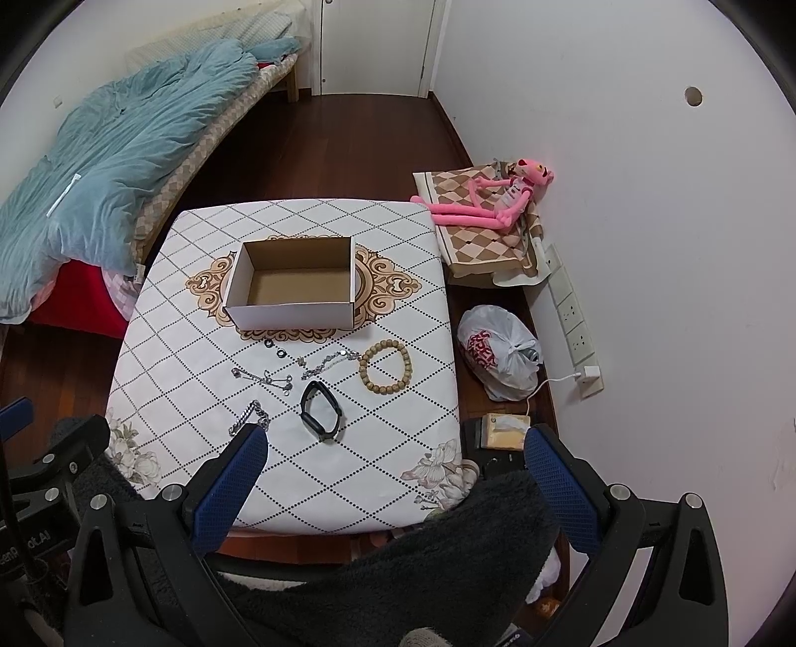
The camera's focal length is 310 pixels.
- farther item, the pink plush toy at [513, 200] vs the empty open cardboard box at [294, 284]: the pink plush toy
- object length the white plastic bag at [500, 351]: 0.314 meters
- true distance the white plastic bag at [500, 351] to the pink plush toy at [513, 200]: 0.464 meters
